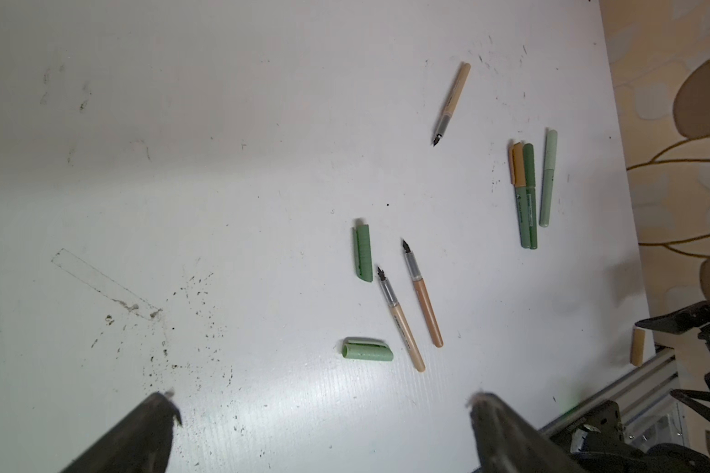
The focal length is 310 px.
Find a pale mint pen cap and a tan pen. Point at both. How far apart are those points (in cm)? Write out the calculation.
Pale mint pen cap: at (549, 164), depth ≈ 45.1 cm
Tan pen: at (396, 310), depth ≈ 33.9 cm
Difference across the image ≈ 30.8 cm
Depth difference = 45.1 - 33.9 = 11.2 cm
Straight-line distance = √(difference across the image² + depth difference²) = √(30.8² + 11.2²) = 32.8 cm
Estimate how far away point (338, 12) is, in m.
0.343
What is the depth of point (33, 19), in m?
0.239
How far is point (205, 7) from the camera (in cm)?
28.9
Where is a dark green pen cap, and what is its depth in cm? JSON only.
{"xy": [360, 348], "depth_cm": 31.6}
